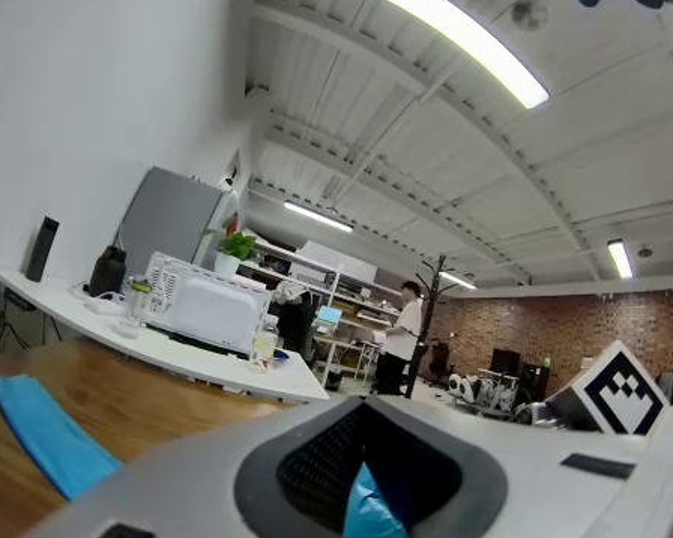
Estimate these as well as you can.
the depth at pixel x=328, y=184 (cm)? 328 centimetres
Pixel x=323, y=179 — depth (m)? 3.22 metres
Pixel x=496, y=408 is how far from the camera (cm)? 266 centimetres
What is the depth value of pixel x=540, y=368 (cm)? 274 centimetres
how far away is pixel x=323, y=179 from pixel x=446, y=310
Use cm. 422 centimetres
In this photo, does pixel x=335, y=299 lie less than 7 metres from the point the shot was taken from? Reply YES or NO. YES
